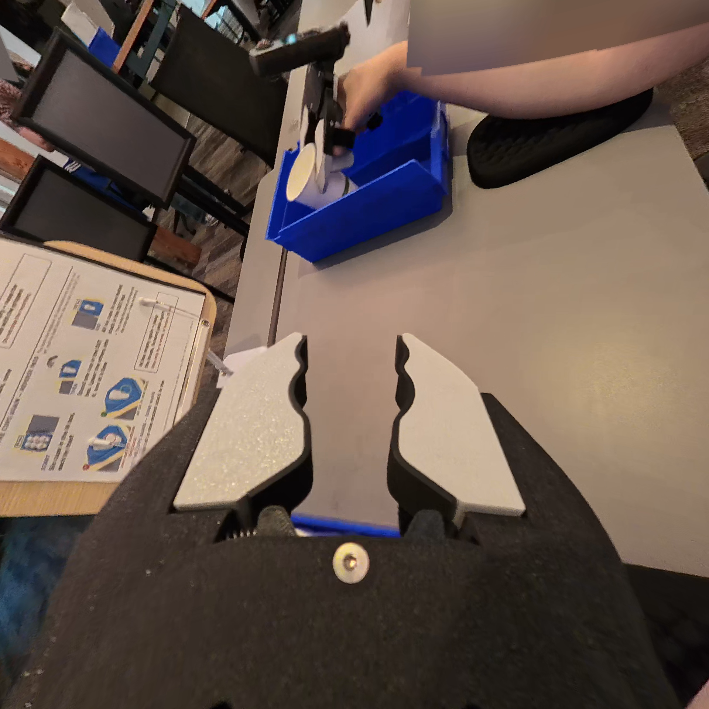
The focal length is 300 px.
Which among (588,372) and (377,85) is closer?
(588,372)

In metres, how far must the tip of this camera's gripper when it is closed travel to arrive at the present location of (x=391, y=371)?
0.26

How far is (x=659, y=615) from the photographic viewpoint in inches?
7.77

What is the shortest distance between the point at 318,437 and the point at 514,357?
28.2 cm

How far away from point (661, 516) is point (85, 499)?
1.855ft

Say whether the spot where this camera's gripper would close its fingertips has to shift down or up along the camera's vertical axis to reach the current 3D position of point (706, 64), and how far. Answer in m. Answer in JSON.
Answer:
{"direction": "up", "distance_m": 0.867}

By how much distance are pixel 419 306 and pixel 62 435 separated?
47.0cm

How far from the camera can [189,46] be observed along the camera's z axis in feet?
3.38

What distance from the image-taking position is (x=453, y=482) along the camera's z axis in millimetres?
67

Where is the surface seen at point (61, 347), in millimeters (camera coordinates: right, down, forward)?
(-370, -9, 376)

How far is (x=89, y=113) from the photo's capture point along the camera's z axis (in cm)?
71.6

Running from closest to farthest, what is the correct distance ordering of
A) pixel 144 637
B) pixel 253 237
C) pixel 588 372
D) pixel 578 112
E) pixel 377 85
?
pixel 144 637
pixel 588 372
pixel 578 112
pixel 377 85
pixel 253 237

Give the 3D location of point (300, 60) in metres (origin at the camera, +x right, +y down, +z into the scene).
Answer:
(-0.068, -0.370, 0.374)

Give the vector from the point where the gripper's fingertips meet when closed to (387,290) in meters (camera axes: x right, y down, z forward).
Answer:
(0.050, -0.089, 0.307)

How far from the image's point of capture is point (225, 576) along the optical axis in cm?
4.7

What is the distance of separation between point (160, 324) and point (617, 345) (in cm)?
55.6

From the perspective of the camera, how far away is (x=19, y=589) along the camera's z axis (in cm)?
328.7

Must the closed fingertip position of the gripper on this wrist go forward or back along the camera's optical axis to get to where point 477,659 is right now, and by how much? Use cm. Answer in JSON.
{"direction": "back", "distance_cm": 10.4}

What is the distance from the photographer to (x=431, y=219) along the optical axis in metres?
0.44

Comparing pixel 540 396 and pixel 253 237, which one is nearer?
pixel 540 396

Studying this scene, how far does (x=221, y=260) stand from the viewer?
8.742 feet

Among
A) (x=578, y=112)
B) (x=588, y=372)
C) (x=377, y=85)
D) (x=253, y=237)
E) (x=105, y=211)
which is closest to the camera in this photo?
(x=588, y=372)

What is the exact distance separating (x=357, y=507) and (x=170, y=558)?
35.4 centimetres

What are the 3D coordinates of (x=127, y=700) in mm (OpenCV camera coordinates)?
(-28, 42, 36)

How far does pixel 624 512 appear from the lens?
0.23 metres

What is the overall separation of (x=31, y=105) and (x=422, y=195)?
35.20 inches

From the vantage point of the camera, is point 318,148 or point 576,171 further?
point 318,148
